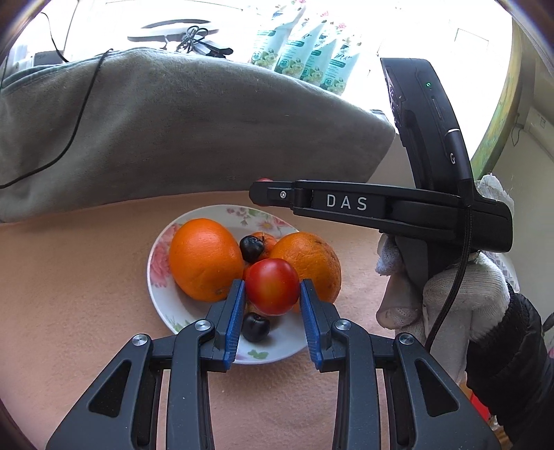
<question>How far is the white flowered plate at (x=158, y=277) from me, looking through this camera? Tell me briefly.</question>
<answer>16.0 cm or so.</answer>
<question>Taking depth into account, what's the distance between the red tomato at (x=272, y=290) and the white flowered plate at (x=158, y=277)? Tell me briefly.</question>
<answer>Roughly 11.2 cm in a straight line.</answer>
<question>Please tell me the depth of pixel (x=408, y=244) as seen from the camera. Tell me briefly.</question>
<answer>It's about 9.5 cm away.</answer>
